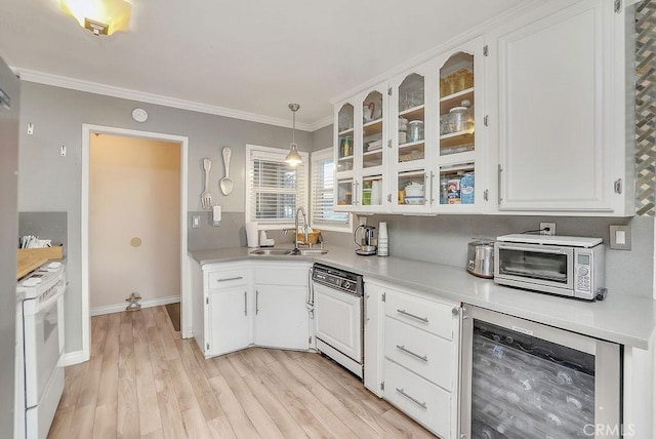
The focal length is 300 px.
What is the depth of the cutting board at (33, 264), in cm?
193.6
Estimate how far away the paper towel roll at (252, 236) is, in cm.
332.0
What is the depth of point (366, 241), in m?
2.838
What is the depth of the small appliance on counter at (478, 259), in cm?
188.9
